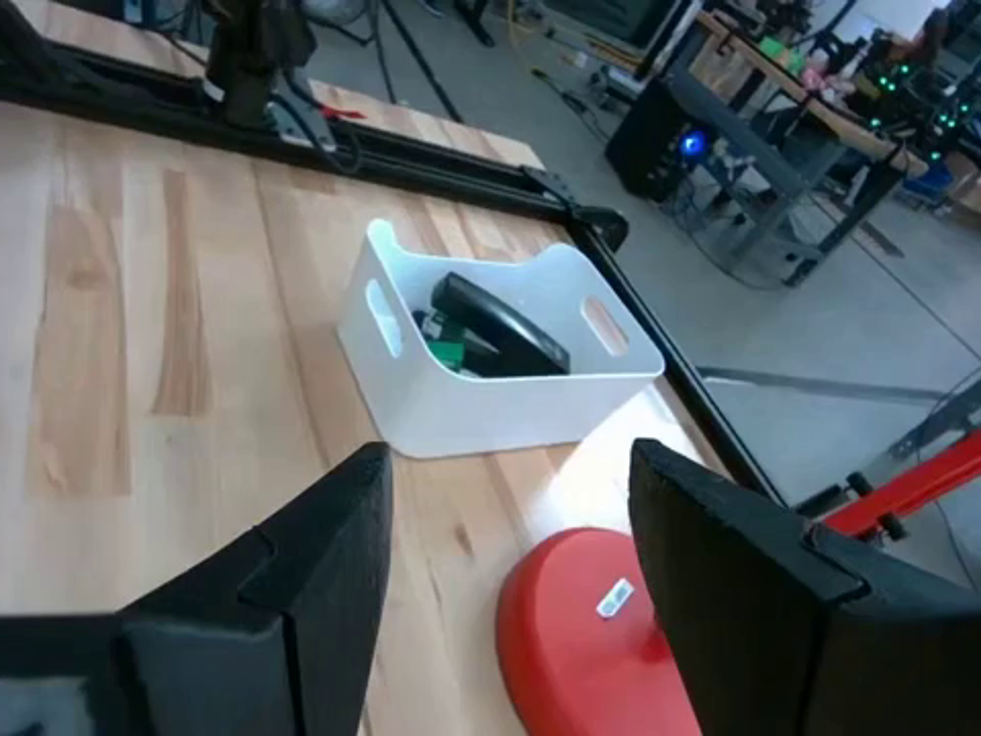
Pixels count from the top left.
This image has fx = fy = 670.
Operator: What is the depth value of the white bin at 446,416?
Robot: About 38cm
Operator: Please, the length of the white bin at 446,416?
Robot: About 22cm
